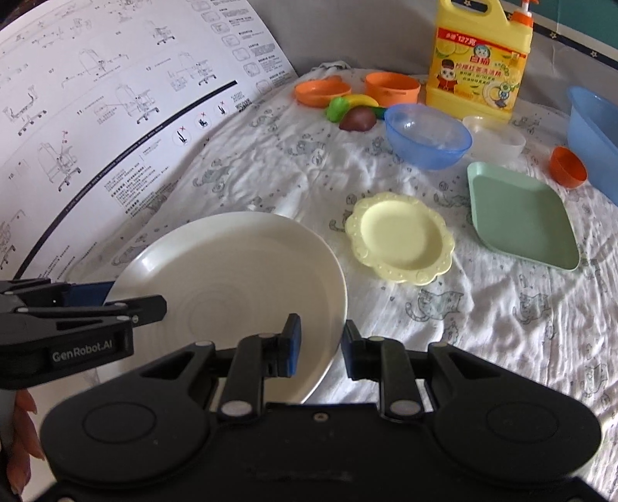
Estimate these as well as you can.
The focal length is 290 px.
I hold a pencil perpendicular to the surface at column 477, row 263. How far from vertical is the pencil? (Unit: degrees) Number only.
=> 0
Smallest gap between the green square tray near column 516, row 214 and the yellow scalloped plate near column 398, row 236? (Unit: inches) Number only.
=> 1.5
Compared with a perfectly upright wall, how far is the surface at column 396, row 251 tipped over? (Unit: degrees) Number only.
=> 82
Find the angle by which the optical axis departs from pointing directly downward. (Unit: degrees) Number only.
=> 37
